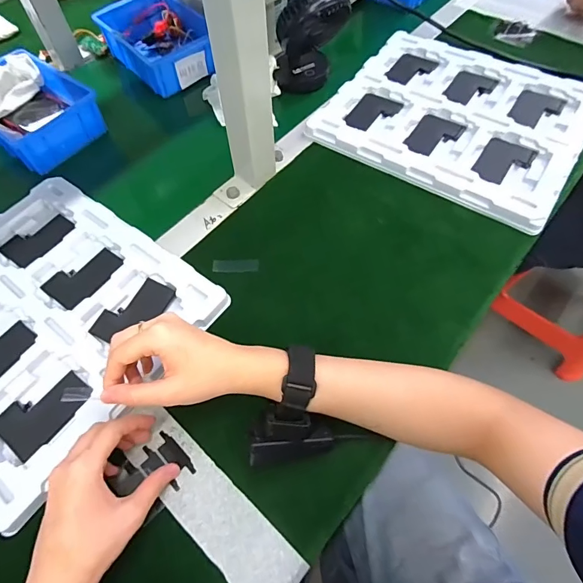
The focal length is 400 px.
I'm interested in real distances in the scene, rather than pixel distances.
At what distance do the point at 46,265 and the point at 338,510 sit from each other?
398 mm

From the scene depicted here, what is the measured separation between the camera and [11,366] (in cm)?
38.1

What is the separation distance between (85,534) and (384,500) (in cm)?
42.0

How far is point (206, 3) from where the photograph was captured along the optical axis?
33.3 centimetres

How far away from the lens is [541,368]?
114.8cm

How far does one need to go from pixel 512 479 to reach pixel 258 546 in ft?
0.650

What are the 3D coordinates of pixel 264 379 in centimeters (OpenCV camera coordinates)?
(-2.2, 6.9, 31.7)

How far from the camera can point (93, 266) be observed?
442 mm

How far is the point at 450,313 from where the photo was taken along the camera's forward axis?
418mm

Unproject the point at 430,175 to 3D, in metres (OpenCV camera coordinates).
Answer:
(0.166, -0.142, 0.486)

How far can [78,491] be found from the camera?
0.279 meters

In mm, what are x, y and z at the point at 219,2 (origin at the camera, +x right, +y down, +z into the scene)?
(-61, -244, 324)

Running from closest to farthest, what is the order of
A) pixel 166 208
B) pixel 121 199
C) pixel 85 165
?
pixel 85 165 → pixel 121 199 → pixel 166 208

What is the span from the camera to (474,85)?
0.581 metres

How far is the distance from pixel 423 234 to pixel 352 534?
421mm

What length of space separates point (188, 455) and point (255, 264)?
20.6cm

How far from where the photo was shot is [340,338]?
400mm

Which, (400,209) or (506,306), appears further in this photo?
(506,306)

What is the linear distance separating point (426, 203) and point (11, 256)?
19.70 inches

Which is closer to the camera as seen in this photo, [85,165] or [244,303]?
[244,303]

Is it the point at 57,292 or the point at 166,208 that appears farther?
the point at 166,208

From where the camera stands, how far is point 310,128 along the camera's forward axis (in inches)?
21.14

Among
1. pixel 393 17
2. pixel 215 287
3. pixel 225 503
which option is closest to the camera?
pixel 225 503
